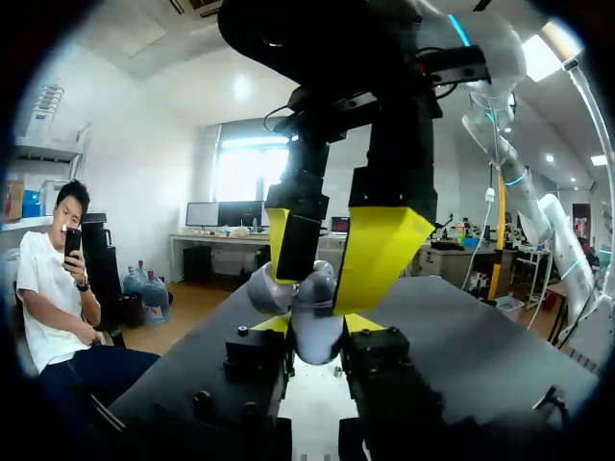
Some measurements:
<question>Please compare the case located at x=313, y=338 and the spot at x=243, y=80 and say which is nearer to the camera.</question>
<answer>the case located at x=313, y=338</answer>
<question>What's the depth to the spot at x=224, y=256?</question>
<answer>2.82 m</answer>
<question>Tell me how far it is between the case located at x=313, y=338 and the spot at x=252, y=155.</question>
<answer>3.24 m</answer>
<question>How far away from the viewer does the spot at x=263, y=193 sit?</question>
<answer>2.92 m</answer>
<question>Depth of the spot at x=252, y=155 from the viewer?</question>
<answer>2.87 m</answer>
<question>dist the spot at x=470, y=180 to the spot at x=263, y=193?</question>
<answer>3.21 m</answer>
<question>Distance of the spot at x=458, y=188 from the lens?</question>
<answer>2.47 m</answer>
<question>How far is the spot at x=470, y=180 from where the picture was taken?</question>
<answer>2.37 m</answer>
